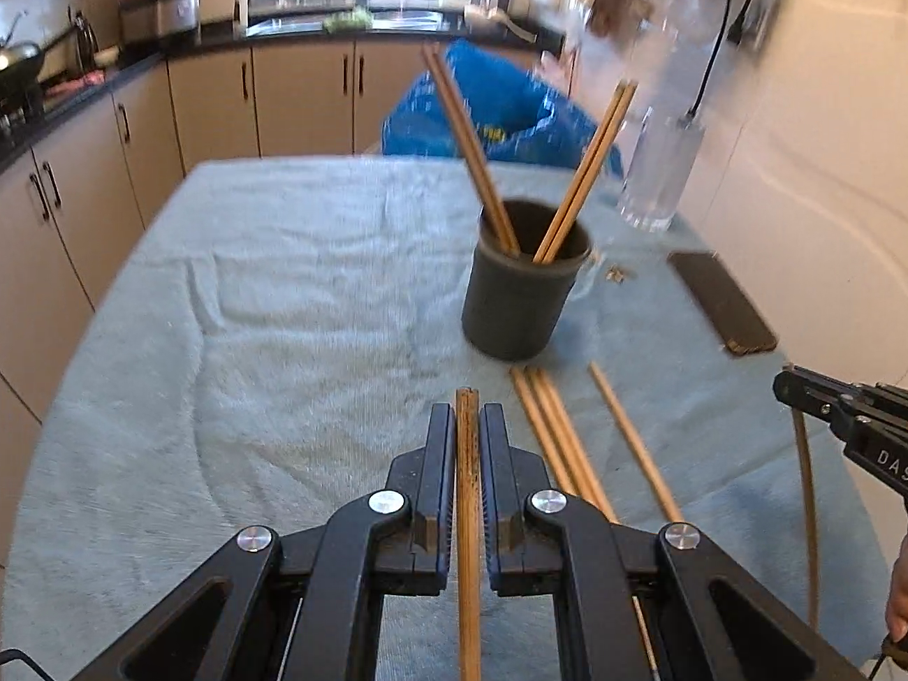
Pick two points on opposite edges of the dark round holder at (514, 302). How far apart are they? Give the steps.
Real size: about 12.2 cm
Opposite edges: (481, 351), (548, 205)
Size in pixels = sqrt((548 - 481)^2 + (351 - 205)^2) = 161 px
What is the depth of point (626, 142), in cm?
92.8
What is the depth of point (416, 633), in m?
0.178
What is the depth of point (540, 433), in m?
0.281
